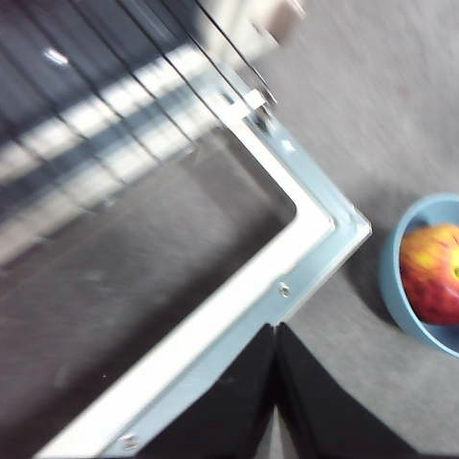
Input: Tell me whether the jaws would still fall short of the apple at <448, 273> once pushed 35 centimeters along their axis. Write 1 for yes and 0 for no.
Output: 0
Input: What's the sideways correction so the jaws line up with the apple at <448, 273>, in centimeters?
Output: 11.9 centimeters right, roughly.
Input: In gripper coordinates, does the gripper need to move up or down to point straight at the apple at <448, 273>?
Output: Go down.
